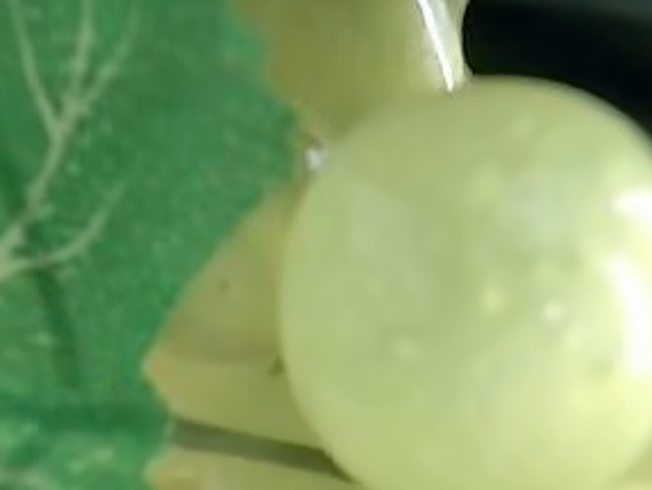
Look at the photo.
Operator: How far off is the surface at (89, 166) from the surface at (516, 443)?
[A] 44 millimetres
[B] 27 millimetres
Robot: [A] 44 millimetres
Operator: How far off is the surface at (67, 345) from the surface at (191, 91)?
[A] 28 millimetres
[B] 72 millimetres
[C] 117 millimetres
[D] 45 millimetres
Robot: [A] 28 millimetres
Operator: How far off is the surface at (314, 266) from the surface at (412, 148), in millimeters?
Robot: 12 millimetres.
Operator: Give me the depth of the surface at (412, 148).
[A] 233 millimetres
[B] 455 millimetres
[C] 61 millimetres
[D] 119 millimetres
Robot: [C] 61 millimetres
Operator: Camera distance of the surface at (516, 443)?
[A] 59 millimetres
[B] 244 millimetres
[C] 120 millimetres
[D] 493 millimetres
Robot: [A] 59 millimetres
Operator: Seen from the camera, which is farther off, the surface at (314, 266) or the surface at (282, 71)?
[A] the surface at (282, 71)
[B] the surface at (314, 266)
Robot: [A] the surface at (282, 71)
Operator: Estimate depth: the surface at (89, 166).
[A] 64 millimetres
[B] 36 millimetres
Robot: [A] 64 millimetres
